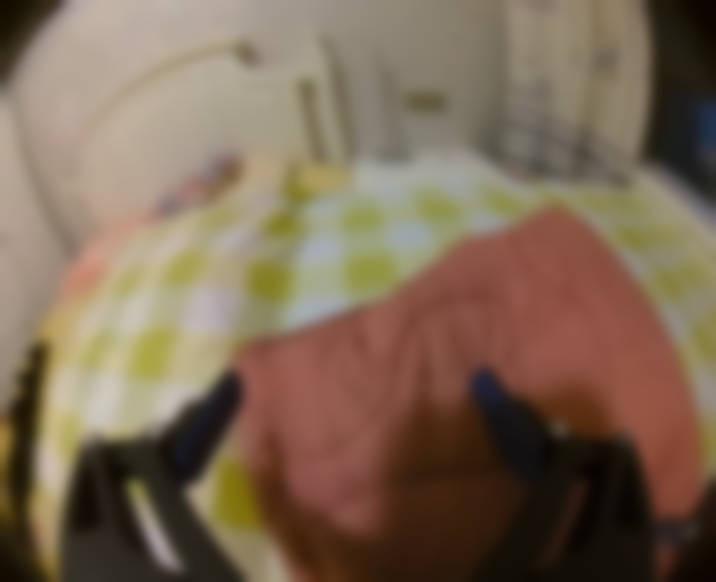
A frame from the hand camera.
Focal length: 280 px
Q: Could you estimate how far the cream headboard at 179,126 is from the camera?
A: About 789 mm
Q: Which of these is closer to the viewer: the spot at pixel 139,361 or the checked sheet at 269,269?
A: The spot at pixel 139,361
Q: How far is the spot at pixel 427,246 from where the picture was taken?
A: About 327 mm
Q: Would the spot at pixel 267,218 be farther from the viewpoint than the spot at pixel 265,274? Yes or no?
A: Yes
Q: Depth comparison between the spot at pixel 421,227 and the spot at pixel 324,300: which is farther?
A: The spot at pixel 421,227
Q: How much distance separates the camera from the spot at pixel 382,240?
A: About 347 mm
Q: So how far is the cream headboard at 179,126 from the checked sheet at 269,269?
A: About 1017 mm
